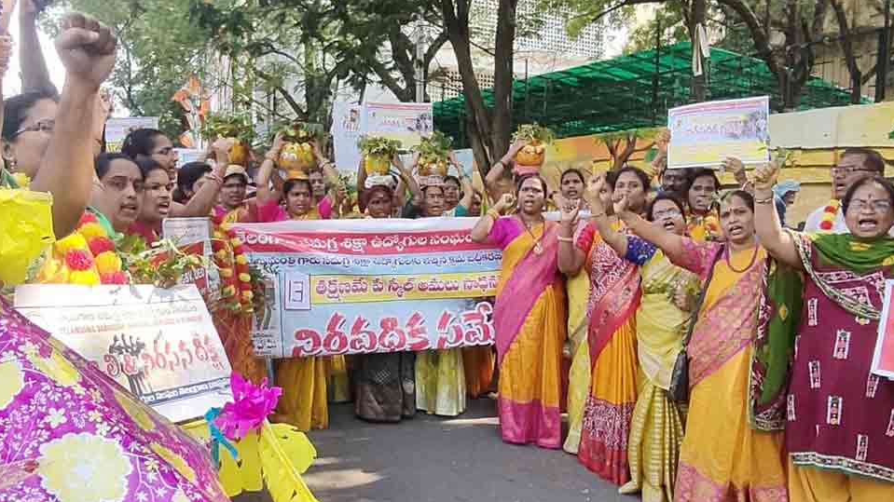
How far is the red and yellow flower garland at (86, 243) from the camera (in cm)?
258.4
